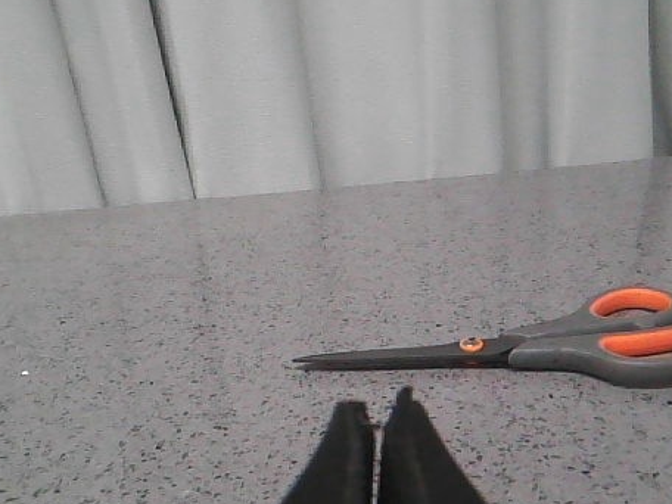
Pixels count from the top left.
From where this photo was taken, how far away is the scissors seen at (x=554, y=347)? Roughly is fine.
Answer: Roughly 0.31 m.
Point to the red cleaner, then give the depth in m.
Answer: The camera can't see the red cleaner from here.
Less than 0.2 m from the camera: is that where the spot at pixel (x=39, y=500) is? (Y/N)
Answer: N.
